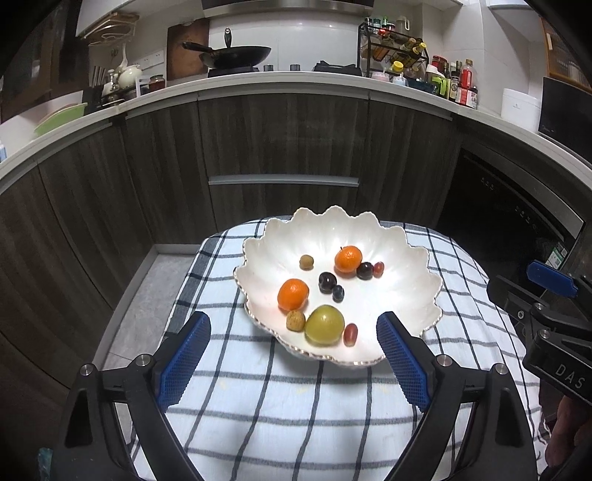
Find how much deeper the small tan fruit seen at (296,319) is than the checked cloth seen at (296,407) in this image. Reply in plain English. It's 5.5cm deeper.
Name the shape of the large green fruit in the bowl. Round
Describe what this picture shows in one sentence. A gripper with blue pads is in front of a white scalloped bowl of assorted fruit on a checked cloth, in a kitchen with dark wood-grain cabinets.
So which is further, the orange seen at (293,294) or the shell-shaped white bowl seen at (407,259)? Reply in plain English. I think the shell-shaped white bowl.
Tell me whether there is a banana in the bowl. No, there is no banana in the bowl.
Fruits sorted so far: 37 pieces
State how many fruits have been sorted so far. 37 pieces
